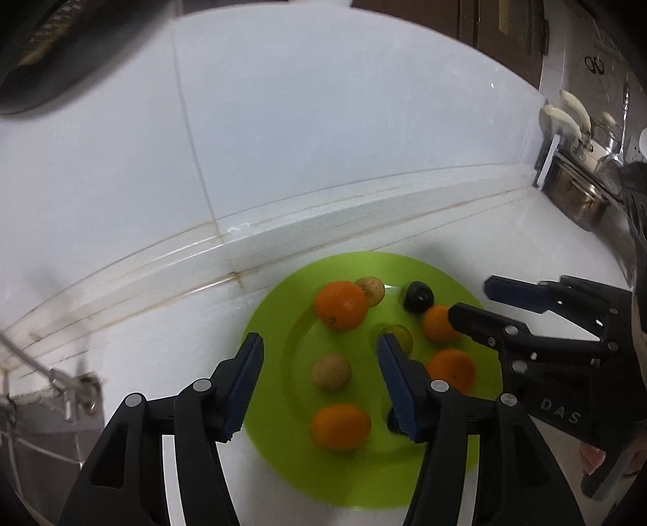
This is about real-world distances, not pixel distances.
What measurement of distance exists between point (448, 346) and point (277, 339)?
0.142 m

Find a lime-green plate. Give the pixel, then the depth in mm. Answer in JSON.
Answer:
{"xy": [275, 324], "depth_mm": 192}

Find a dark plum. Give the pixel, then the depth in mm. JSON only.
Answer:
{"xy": [419, 297], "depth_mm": 195}

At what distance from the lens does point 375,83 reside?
0.565ft

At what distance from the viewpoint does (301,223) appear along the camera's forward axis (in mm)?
241

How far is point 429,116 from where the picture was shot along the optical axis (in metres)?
0.219

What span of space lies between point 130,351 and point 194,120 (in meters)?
0.218

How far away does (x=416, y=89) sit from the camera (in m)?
0.188

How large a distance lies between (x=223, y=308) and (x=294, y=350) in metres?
0.086

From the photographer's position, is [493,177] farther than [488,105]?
Yes

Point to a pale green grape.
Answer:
[402,336]

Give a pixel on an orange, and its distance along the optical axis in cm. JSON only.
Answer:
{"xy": [341, 427], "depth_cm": 12.9}

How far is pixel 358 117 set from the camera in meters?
0.194

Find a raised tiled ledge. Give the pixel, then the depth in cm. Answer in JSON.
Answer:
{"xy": [307, 227], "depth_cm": 24.8}

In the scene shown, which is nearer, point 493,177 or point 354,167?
point 354,167

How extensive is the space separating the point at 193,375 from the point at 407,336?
0.177 meters

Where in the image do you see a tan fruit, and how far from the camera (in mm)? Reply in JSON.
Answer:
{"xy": [332, 371], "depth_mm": 159}

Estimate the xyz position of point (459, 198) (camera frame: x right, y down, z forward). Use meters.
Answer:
(0.215, -0.118, 0.327)

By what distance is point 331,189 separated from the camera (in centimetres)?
24.4

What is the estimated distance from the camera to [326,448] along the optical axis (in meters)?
0.130

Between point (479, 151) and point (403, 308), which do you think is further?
point (479, 151)

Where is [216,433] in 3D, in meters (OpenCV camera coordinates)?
(-0.033, 0.051, 0.063)

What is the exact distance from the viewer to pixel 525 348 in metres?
0.079
